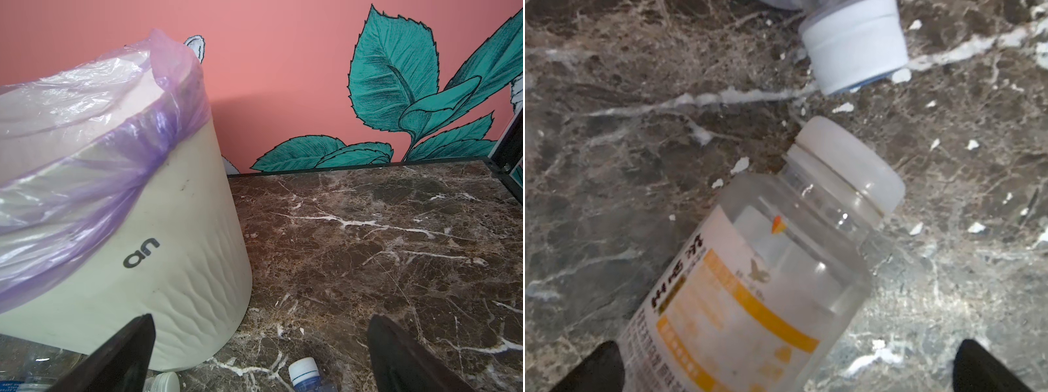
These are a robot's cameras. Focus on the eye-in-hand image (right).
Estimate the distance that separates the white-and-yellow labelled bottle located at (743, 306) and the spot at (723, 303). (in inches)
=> Roughly 0.2 inches.
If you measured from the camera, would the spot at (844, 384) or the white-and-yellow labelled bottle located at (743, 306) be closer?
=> The white-and-yellow labelled bottle located at (743, 306) sits closer.
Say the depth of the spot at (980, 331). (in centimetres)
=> It's about 16.3 centimetres away.
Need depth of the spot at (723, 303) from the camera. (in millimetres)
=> Its depth is about 100 millimetres.
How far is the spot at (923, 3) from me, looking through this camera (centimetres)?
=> Estimated at 14.4 centimetres.
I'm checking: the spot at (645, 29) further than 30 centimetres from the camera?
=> no
